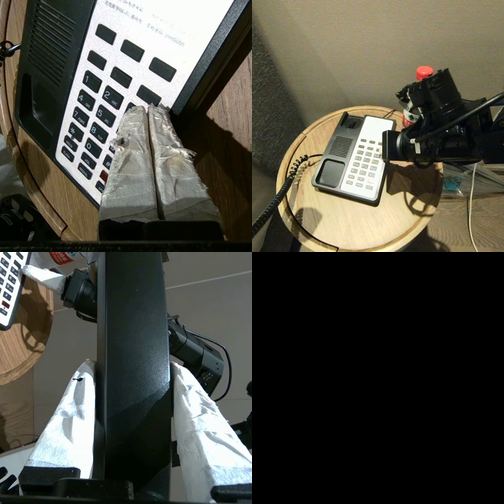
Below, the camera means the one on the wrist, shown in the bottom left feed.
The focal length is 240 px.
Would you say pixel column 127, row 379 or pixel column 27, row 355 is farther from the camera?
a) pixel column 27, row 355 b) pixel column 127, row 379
a) pixel column 27, row 355
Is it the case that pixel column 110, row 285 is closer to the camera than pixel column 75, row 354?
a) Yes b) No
a) Yes
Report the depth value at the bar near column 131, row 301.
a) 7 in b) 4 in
b) 4 in
